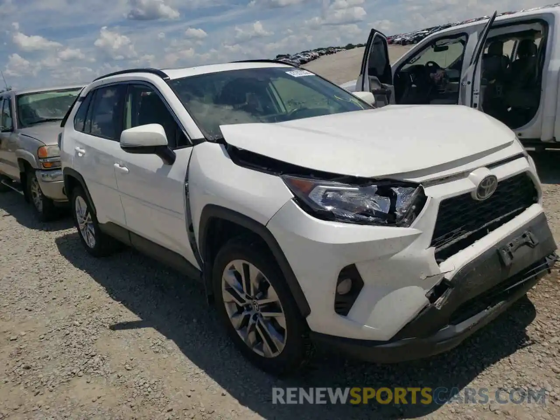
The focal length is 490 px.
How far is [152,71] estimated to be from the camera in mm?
3775

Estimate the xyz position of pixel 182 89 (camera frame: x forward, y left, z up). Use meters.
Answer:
(3.47, 0.70, 0.86)

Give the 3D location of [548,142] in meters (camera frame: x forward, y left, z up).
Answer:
(6.04, -3.33, 0.83)

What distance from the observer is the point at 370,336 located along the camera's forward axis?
2262 mm

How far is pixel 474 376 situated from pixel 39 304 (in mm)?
3608

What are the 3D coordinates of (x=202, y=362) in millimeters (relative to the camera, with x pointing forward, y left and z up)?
(3129, 500, -979)

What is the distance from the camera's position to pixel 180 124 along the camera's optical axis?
324 centimetres

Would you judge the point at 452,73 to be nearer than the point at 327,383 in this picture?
No

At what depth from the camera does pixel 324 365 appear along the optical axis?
2.94 m

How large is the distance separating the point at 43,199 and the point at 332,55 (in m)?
36.9

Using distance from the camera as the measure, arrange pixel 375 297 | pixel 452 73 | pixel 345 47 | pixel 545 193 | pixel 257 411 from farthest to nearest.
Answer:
pixel 345 47
pixel 452 73
pixel 545 193
pixel 257 411
pixel 375 297

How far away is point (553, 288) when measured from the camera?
337 cm

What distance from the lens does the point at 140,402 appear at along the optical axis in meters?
2.85

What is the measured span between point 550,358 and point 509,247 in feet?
2.57

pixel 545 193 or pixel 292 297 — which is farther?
pixel 545 193

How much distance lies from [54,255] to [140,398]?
3.21 meters

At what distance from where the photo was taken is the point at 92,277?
478 cm

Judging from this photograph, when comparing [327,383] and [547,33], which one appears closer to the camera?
[327,383]

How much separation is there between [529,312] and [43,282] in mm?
4293

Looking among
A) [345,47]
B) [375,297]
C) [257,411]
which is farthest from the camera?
[345,47]

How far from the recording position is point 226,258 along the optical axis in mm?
2809

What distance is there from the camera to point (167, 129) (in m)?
3.40

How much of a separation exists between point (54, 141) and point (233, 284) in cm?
469
